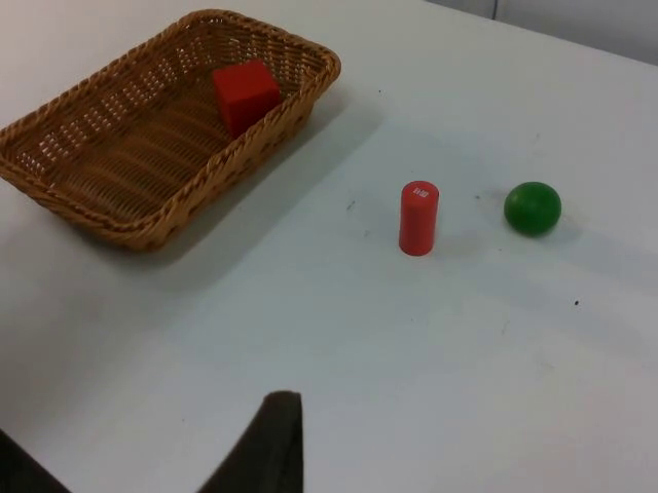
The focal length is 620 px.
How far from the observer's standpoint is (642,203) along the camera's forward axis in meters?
0.548

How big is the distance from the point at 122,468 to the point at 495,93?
511mm

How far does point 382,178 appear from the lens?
1.927ft

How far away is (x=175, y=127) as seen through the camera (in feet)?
2.077

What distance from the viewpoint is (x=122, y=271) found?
0.524 metres

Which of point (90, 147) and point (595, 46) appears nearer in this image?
point (90, 147)

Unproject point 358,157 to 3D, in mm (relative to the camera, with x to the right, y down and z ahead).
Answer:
(29, -104, 609)

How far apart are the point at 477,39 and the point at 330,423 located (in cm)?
51.9

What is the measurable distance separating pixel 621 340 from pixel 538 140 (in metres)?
0.236

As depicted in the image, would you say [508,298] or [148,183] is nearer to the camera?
[508,298]

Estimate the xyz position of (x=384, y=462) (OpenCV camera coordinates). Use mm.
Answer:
(36, 127, 404)

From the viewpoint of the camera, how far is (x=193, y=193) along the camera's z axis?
19.81 inches

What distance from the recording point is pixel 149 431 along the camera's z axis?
16.79 inches

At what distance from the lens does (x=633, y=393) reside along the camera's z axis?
1.402 feet

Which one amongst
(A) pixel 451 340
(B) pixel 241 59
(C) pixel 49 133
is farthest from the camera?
(B) pixel 241 59

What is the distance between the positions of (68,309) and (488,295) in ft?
1.085

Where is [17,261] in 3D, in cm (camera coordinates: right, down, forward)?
(-26.3, -0.3, 53.5)

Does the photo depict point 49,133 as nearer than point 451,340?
No

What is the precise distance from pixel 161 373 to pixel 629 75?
57.1 centimetres

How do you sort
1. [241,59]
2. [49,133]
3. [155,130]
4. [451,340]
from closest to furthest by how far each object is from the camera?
[451,340], [49,133], [155,130], [241,59]

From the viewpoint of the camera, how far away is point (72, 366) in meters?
0.464

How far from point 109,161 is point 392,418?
0.370 meters

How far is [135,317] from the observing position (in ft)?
1.610
